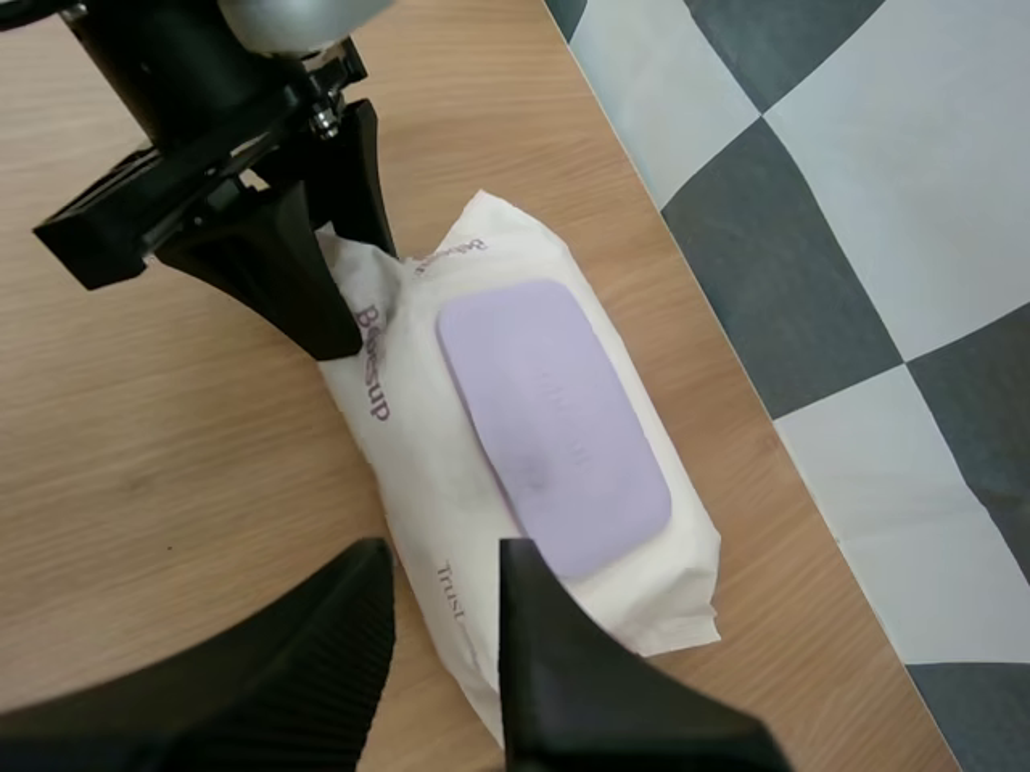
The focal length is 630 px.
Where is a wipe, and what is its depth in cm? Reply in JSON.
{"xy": [473, 475], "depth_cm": 22.0}
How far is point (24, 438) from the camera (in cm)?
23.8
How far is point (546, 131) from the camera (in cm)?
39.8
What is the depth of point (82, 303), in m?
0.262
